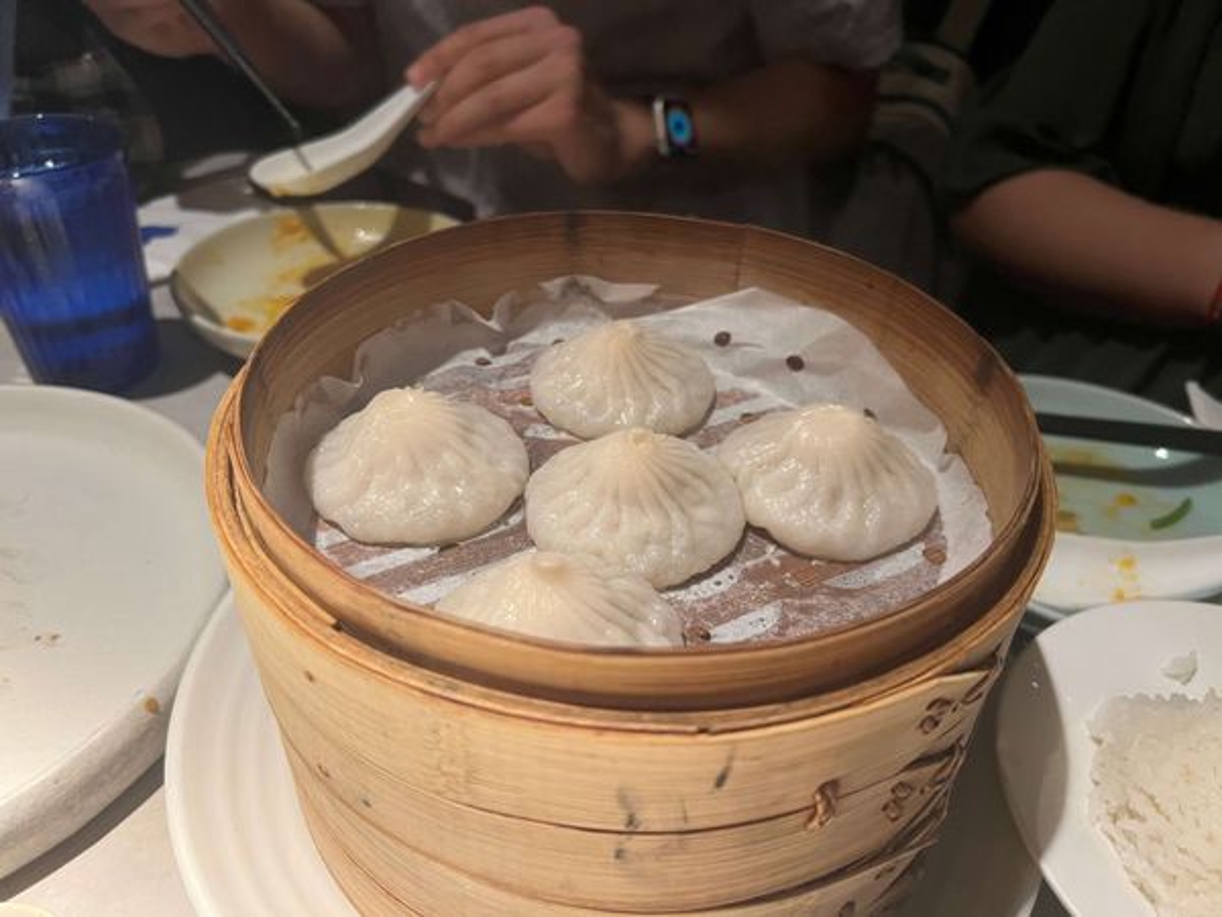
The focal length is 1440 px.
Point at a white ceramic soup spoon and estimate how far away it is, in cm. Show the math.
Pixel: (339, 149)
Opposite edges: (265, 190), (434, 88)
Apparent size = √((434 − 265)² + (190 − 88)²) = 197 px
Real size ≈ 7.9 cm
Depth = focal length × real size ÷ apparent size = 1440 × 7.9 ÷ 197 = 57.7 cm
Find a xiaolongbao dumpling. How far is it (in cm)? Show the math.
Pixel: (567, 602)
Opposite edges: (438, 602), (679, 620)
Apparent size = √((679 − 438)² + (620 − 602)²) = 242 px
Real size ≈ 5.9 cm
Depth = focal length × real size ÷ apparent size = 1440 × 5.9 ÷ 242 = 35.1 cm
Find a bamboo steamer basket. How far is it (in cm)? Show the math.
Pixel: (599, 748)
Opposite edges: (269, 699), (1003, 657)
Apparent size = √((1003 − 269)² + (699 − 657)²) = 735 px
Real size ≈ 15.9 cm
Depth = focal length × real size ÷ apparent size = 1440 × 15.9 ÷ 735 = 31.2 cm
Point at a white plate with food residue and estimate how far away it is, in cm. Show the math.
Pixel: (280, 263)
Opposite edges: (180, 308), (447, 217)
Apparent size = √((447 − 180)² + (308 − 217)²) = 282 px
Real size ≈ 11.7 cm
Depth = focal length × real size ÷ apparent size = 1440 × 11.7 ÷ 282 = 59.7 cm
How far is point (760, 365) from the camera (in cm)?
45.0
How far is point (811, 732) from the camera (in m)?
0.294
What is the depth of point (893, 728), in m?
0.305
